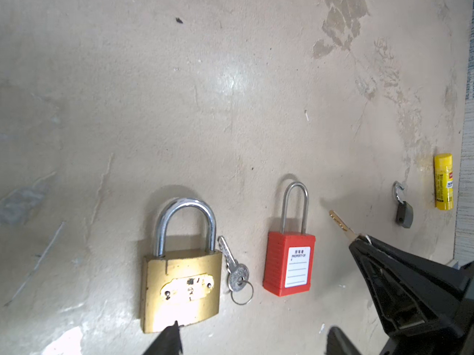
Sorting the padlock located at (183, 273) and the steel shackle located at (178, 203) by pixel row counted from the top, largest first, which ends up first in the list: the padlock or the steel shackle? The padlock.
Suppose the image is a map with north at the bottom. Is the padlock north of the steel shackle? Yes.
